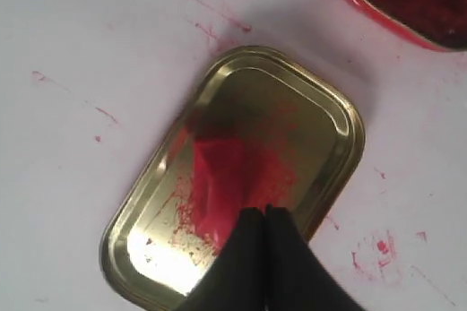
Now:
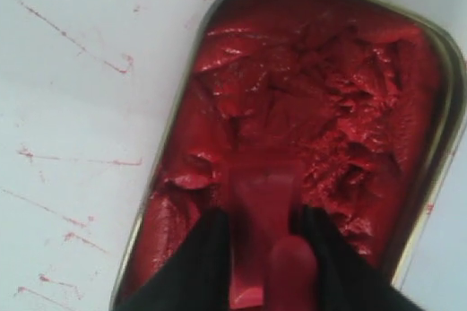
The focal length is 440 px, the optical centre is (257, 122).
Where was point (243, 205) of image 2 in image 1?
moved
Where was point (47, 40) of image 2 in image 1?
out of view
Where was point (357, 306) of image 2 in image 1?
on the gripper
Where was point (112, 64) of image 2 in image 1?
out of view
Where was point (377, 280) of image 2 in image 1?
on the gripper
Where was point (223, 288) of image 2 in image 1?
on the gripper
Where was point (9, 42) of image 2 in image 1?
out of view
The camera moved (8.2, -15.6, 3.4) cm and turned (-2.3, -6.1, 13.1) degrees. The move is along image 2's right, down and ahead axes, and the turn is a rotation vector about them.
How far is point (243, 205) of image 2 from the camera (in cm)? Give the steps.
In image 1: it moved, so can't triangulate
Estimated depth ≈ 10.7 cm
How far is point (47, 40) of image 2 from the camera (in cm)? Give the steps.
In image 1: out of view, so can't triangulate
Estimated depth ≈ 14.7 cm
